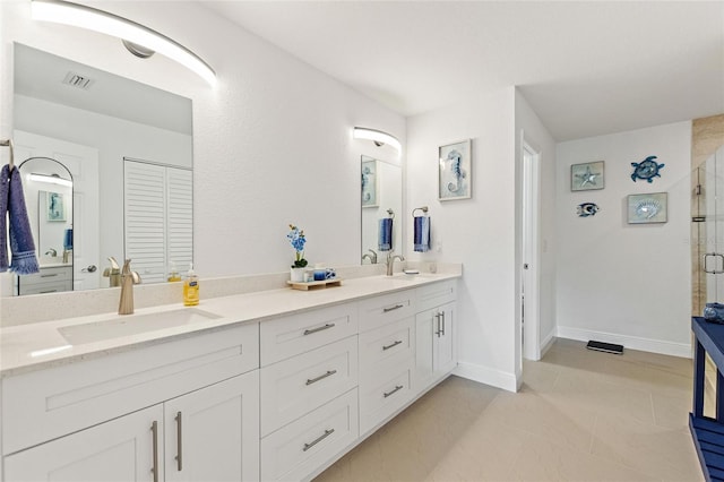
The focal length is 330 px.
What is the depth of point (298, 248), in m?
2.080
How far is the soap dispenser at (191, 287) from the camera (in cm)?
154.4
